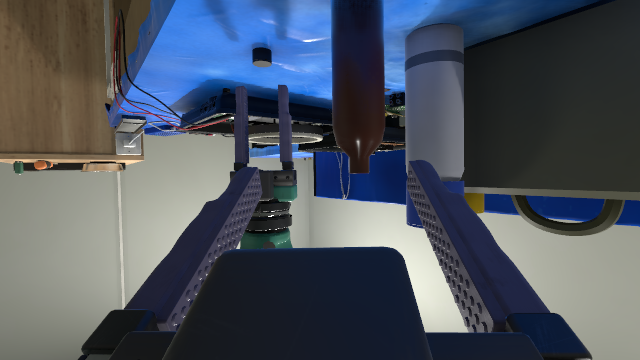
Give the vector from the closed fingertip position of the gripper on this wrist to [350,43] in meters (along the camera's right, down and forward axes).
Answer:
(0.018, -0.110, 0.079)

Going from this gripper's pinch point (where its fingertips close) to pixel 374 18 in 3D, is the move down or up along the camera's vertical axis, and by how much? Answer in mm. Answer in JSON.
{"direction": "up", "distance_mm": 130}

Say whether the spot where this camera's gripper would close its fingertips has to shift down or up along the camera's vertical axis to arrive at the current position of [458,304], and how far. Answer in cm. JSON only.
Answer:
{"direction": "down", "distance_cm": 4.0}

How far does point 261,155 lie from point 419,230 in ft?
5.221

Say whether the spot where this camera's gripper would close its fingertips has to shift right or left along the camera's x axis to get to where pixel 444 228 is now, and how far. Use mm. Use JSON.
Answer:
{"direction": "right", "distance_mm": 37}

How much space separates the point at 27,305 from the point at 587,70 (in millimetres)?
3269

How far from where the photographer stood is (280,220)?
379 mm

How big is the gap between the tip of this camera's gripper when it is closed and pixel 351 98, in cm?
10.5

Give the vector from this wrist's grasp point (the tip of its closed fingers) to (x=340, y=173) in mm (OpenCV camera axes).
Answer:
(83, -27, 1163)

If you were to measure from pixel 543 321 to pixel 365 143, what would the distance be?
19.5 cm

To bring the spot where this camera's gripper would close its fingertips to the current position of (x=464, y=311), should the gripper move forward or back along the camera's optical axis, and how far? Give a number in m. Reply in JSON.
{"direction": "back", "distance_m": 0.078}

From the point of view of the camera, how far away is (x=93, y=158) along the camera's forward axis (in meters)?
1.157

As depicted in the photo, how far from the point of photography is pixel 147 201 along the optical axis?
8.896 feet

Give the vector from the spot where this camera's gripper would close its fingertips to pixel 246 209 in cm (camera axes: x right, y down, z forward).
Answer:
(-4.2, 1.6, -2.3)

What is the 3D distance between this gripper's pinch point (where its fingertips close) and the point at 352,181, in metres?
1.138

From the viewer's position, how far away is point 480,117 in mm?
376

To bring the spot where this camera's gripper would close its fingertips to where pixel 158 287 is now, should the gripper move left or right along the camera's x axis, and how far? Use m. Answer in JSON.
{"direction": "left", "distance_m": 0.054}

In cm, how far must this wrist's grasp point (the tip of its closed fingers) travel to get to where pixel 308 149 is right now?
78.1

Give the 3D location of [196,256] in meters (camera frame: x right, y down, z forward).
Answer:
(-0.041, 0.025, 0.101)

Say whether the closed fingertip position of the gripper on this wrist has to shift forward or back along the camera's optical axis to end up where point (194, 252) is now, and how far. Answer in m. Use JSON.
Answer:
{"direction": "back", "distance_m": 0.066}
